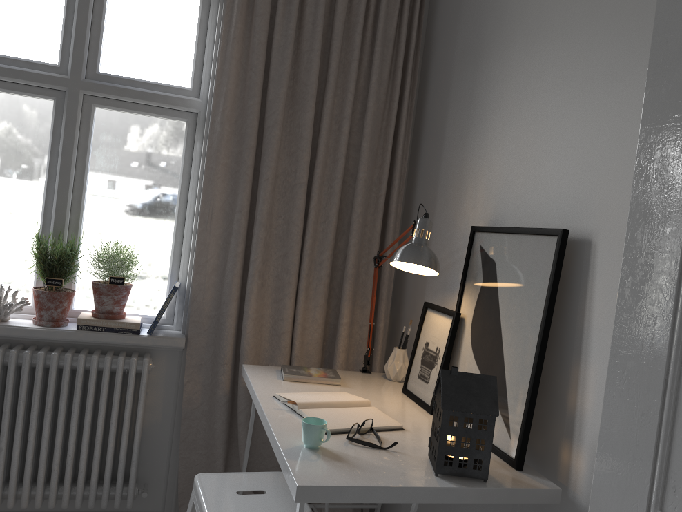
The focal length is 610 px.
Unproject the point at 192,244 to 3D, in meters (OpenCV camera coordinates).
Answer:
(-0.62, -0.05, 2.53)

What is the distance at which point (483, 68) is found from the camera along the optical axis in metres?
2.16

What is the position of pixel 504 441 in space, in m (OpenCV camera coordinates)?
(0.43, 0.49, 1.62)

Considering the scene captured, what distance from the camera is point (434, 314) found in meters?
2.12

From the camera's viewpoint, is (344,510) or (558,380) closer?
(558,380)

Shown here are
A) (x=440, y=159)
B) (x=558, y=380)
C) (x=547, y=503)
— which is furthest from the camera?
(x=440, y=159)

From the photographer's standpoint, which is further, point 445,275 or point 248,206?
point 248,206

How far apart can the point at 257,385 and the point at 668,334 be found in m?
1.33

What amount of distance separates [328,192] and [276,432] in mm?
1213

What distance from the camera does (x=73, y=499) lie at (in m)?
2.48

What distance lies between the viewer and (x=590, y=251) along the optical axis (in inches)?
59.0

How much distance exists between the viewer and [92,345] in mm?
2458

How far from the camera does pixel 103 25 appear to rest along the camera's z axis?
2.49 metres

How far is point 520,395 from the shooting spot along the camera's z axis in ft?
5.21

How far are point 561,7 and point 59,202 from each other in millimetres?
1961

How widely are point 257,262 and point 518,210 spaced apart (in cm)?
107

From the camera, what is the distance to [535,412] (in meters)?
1.65

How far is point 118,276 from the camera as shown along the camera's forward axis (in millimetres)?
2410

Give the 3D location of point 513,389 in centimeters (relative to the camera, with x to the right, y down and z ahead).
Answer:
(46, 35, 163)

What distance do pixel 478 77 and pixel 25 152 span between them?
5.90 ft

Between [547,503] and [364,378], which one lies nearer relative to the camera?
[547,503]

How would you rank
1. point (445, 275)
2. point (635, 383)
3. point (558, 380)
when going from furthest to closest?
point (445, 275) → point (558, 380) → point (635, 383)

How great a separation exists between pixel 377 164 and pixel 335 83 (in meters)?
0.38
